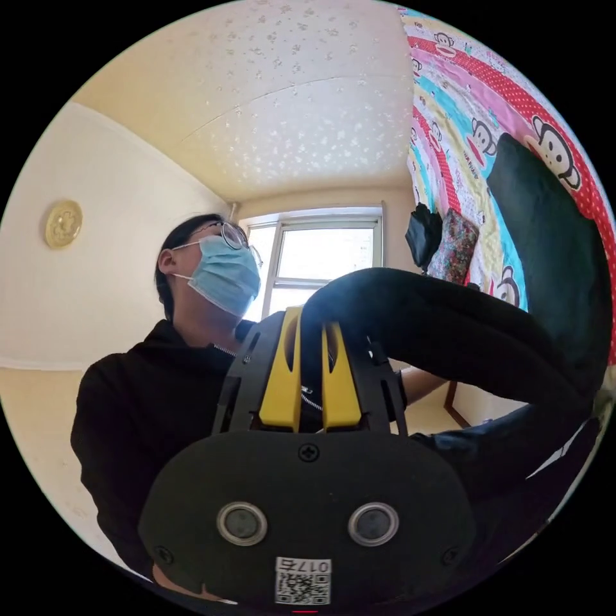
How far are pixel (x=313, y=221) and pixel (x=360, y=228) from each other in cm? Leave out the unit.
54.2
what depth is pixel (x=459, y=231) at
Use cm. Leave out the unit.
47.3
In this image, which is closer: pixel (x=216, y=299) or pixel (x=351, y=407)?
pixel (x=351, y=407)
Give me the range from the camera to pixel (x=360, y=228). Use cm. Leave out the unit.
175.5
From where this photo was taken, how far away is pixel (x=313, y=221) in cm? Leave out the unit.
190.1
